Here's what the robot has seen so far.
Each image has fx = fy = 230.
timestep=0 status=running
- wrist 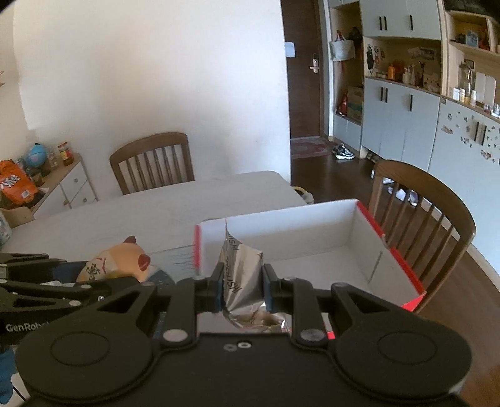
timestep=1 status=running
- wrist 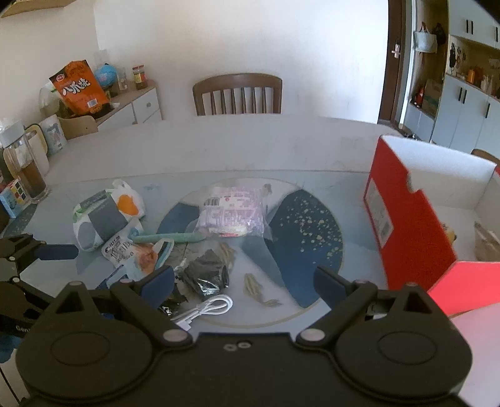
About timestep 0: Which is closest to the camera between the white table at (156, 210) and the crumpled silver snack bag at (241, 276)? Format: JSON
{"answer": "crumpled silver snack bag"}
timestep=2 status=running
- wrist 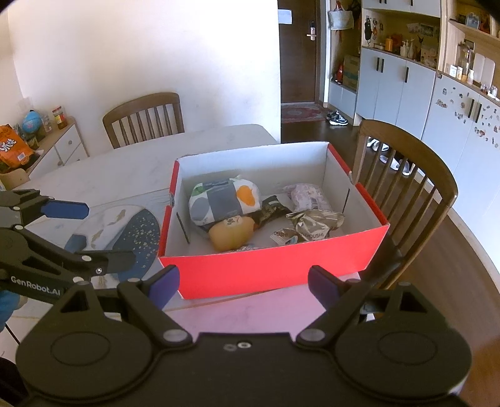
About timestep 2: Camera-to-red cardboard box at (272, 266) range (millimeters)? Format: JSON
{"answer_mm": 266}
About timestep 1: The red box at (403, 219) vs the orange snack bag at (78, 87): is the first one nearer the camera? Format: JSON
{"answer": true}
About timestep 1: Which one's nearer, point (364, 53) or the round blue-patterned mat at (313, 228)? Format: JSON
{"answer": "round blue-patterned mat at (313, 228)"}
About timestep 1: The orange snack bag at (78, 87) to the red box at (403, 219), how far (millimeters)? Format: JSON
{"answer_mm": 962}
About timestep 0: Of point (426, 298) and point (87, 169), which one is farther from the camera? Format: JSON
{"answer": "point (87, 169)"}
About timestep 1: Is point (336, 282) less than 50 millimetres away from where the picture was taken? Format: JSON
{"answer": false}
